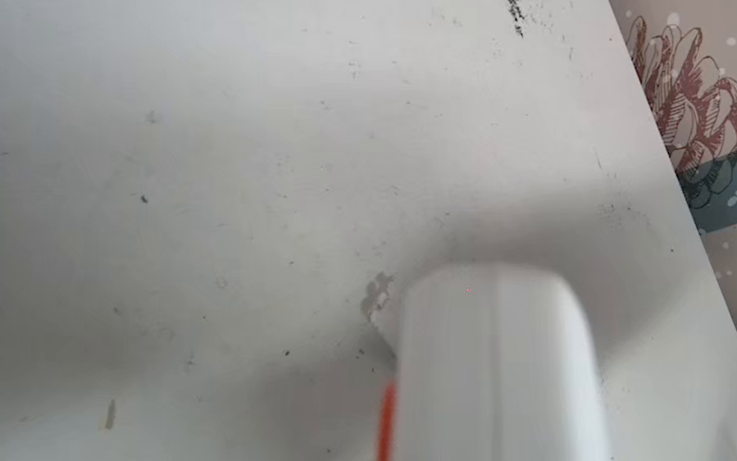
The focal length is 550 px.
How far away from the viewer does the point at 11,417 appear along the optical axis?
198 millimetres

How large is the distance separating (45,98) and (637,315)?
0.457 metres

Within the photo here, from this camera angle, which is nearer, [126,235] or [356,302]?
[126,235]

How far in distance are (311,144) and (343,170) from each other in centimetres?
2.2

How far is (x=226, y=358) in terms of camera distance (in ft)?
0.794

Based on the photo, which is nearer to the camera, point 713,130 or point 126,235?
point 126,235

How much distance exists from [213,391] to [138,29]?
145 millimetres

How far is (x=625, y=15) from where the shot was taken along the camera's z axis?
2.401 feet

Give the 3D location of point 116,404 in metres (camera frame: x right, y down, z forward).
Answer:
(-0.082, 0.053, 0.214)

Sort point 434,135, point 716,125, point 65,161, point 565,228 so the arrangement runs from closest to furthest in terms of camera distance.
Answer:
point 65,161 < point 434,135 < point 565,228 < point 716,125

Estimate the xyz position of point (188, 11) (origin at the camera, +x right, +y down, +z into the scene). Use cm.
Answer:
(-8.2, -9.7, 27.1)

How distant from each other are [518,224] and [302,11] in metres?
0.201

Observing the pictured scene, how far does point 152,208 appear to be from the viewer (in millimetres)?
239

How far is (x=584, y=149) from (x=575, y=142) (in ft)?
0.070

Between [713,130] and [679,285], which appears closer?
[679,285]

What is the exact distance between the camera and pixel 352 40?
33.8cm

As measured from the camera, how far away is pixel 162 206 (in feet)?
0.791

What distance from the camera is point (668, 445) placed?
1.470 feet

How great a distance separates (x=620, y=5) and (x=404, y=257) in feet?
2.075

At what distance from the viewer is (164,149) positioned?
0.247 metres

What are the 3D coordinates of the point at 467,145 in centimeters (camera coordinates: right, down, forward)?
(7.1, -5.7, 38.4)

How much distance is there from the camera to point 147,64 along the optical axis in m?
0.253

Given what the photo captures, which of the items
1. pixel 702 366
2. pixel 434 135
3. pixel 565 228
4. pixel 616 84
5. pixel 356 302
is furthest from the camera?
pixel 616 84
